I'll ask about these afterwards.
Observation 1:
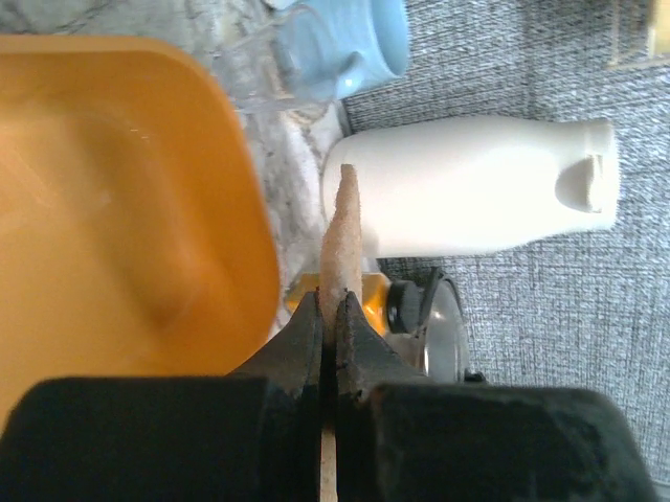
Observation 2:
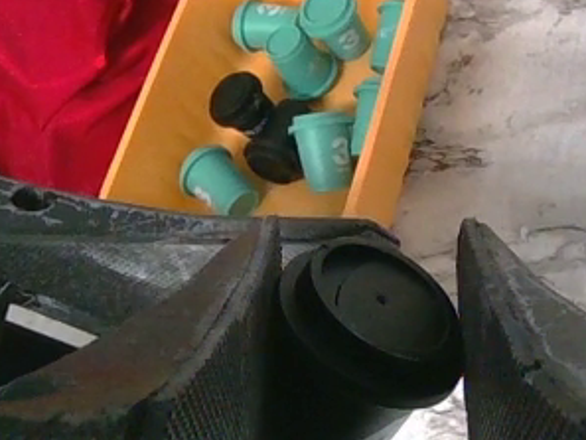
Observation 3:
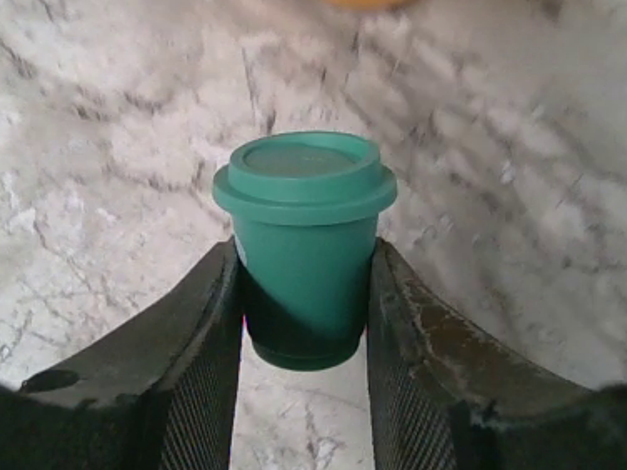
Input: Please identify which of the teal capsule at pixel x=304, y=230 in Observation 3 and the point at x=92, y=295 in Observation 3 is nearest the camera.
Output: The teal capsule at pixel x=304, y=230 in Observation 3 is the nearer one.
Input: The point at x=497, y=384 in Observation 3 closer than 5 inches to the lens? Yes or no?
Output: Yes.
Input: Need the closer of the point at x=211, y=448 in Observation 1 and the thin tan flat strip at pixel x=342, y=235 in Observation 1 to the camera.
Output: I'd say the point at x=211, y=448 in Observation 1.
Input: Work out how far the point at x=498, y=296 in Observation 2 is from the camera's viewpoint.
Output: About 4.0 inches from the camera.
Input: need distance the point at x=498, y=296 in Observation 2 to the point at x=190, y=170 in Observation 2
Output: Just about 14.6 inches.
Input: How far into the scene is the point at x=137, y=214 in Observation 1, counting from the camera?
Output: I'd estimate 9.0 inches.
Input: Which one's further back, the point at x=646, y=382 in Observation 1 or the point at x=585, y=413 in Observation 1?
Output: Looks like the point at x=646, y=382 in Observation 1.
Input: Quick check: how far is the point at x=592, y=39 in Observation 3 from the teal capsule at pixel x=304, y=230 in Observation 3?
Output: Around 8.8 inches, point to point.
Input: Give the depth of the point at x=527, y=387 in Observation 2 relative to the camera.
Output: The camera is 3.1 inches from the point at x=527, y=387 in Observation 2.
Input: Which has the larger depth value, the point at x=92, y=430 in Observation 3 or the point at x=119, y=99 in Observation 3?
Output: The point at x=119, y=99 in Observation 3 is further away.
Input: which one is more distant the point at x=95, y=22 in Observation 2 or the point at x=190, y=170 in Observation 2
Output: the point at x=95, y=22 in Observation 2
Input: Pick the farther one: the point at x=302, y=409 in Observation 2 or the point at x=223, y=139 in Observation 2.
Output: I'd go with the point at x=223, y=139 in Observation 2.
